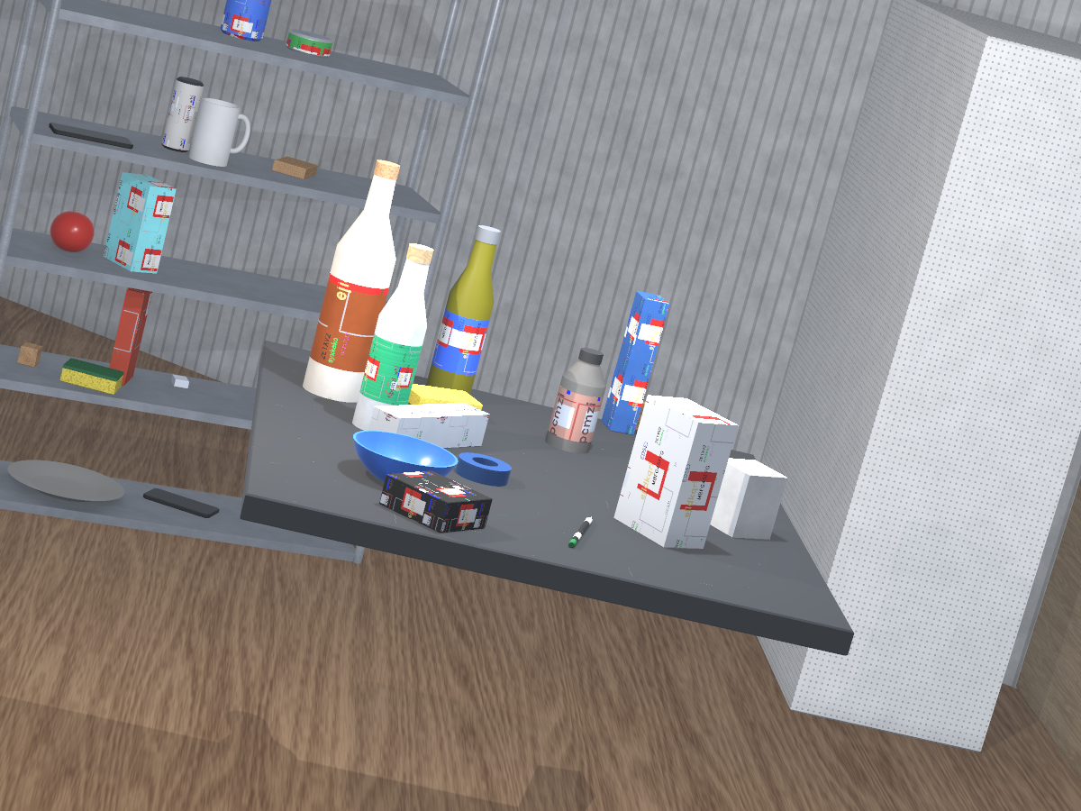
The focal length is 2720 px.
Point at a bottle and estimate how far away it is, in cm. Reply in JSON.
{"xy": [396, 341], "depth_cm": 327.0}
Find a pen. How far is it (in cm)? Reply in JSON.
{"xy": [580, 532], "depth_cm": 307.2}
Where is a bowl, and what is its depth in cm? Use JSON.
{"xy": [400, 454], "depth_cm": 315.8}
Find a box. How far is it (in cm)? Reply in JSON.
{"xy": [433, 423], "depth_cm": 327.9}
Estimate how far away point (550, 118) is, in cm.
600.6
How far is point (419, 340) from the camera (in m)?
3.283
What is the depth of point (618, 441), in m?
3.590
